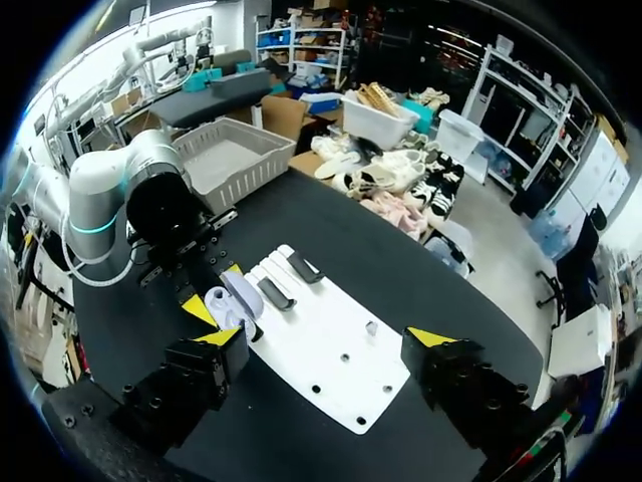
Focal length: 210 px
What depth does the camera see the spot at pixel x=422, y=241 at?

30.1 inches

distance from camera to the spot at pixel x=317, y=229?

15.8 inches

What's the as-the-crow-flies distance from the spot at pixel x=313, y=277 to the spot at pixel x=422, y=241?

23.9 inches

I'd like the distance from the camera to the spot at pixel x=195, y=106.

34.5 inches

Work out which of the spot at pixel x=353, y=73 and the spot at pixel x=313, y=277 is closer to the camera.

The spot at pixel x=313, y=277

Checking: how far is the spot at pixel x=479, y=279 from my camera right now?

50.3 inches

